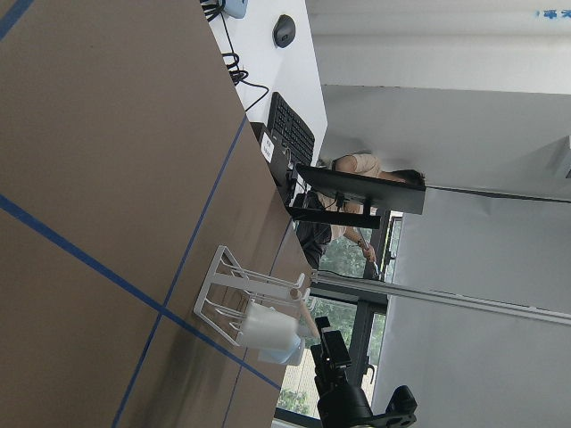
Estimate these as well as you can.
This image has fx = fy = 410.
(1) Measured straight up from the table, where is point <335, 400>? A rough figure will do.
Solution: 27 cm.
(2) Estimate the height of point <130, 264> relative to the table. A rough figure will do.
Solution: 0 cm.
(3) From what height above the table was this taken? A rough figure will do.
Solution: 35 cm.
